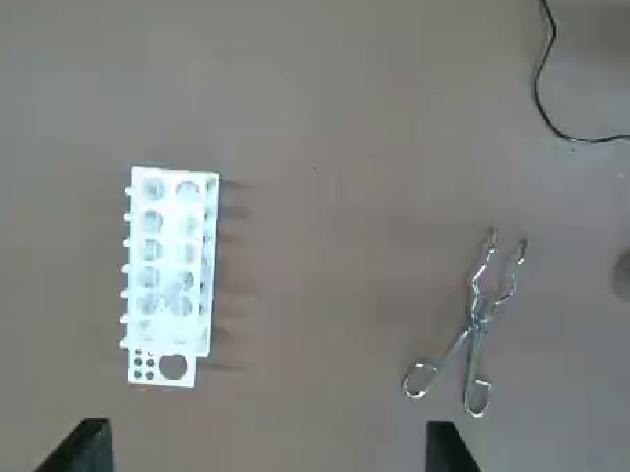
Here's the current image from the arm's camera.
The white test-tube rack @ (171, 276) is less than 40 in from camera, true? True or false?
true

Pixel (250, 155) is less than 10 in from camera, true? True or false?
false

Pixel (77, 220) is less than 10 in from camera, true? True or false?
false

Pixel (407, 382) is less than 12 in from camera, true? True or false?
false

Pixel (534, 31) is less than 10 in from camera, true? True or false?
false

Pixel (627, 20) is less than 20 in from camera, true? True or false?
false

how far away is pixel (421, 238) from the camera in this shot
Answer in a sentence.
As far as I can tell, pixel (421, 238) is 25.1 in from the camera.

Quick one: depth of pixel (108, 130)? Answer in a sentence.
Relative to the camera, pixel (108, 130) sits at a depth of 23.9 in.

